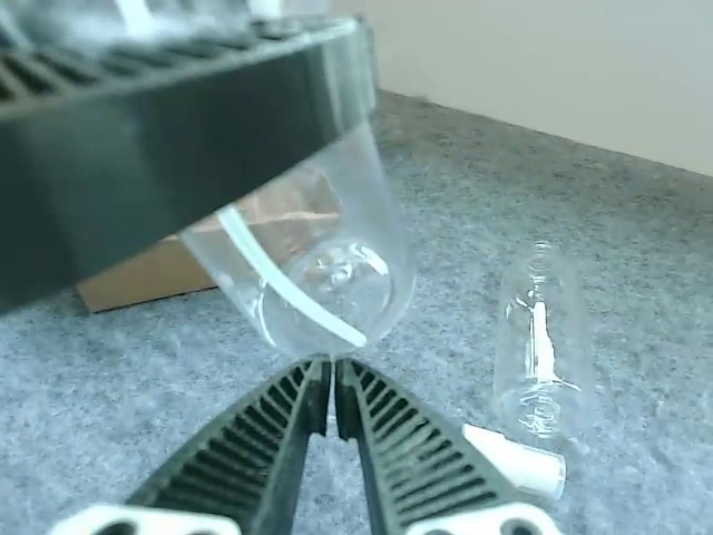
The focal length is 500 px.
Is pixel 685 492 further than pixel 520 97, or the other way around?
pixel 520 97

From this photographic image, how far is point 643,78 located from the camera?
368 mm

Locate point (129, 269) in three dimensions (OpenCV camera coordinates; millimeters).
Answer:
(-122, 1, 258)

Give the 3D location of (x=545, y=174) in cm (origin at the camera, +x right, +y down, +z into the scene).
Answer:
(13.3, -7.1, 38.1)

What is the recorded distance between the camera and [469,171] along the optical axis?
0.38m

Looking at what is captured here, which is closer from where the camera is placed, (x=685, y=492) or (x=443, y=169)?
(x=685, y=492)

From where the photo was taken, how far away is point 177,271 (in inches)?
10.58

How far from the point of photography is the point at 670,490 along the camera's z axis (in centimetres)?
20.3

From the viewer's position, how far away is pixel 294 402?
10.8cm

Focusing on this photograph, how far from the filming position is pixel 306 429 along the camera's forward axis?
0.365 ft

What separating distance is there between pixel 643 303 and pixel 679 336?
0.084 feet

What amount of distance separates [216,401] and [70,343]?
0.289 feet

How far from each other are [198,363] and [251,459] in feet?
0.56

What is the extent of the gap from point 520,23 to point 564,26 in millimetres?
33

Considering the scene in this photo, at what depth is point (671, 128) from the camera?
1.235ft

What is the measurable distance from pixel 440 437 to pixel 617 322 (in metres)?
0.21

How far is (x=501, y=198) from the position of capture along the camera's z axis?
0.36 meters

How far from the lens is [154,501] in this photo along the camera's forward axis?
7.6 centimetres

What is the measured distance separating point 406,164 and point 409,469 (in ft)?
1.07

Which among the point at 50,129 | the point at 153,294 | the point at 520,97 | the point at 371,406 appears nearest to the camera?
the point at 50,129

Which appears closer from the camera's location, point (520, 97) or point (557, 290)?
point (557, 290)

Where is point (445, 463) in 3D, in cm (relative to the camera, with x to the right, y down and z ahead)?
(1.3, 3.4, 8.9)

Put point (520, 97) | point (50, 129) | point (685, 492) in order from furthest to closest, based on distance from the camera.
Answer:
point (520, 97), point (685, 492), point (50, 129)
